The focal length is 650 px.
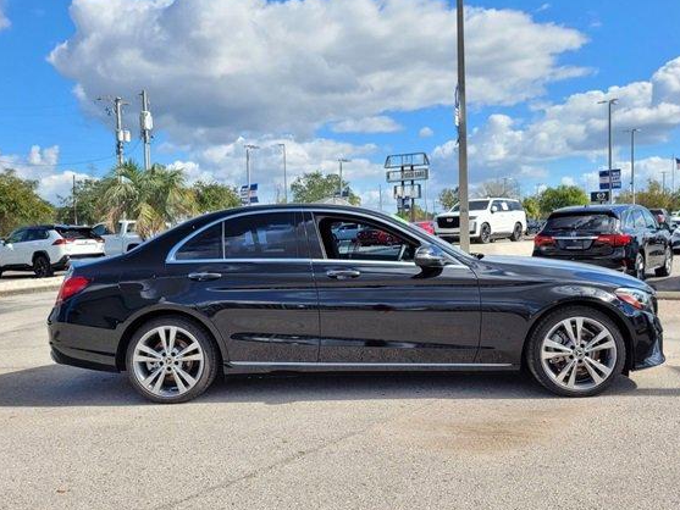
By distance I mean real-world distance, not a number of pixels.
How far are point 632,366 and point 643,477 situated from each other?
1669 millimetres

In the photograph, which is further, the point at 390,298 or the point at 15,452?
the point at 390,298

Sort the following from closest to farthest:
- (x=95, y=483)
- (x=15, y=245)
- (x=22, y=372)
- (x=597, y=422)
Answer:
(x=95, y=483) → (x=597, y=422) → (x=22, y=372) → (x=15, y=245)

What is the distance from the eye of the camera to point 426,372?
5921mm

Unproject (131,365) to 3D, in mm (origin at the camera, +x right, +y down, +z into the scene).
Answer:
(-1666, 882, 5202)

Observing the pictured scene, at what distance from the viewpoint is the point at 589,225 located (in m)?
11.0

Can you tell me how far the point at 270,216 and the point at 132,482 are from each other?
2.42 m

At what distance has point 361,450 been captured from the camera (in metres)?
4.10

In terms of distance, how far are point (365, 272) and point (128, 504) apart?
2.46 meters

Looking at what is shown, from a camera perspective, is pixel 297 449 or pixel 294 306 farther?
pixel 294 306

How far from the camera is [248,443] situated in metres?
4.28

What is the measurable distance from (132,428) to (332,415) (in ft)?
4.72

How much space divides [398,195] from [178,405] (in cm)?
4146

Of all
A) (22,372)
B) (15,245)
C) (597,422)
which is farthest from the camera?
(15,245)

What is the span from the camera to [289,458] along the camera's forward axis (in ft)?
13.2

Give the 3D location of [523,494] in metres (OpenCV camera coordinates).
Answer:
(0.97, 1.27, 3.43)

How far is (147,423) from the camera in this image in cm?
475

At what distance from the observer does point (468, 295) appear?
5079 millimetres

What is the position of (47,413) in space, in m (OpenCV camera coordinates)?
(-2.32, 1.25, 5.16)

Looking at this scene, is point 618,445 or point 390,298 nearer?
point 618,445

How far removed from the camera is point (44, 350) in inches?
304

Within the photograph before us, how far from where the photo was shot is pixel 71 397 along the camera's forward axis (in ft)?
18.4

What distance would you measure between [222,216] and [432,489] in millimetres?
2914
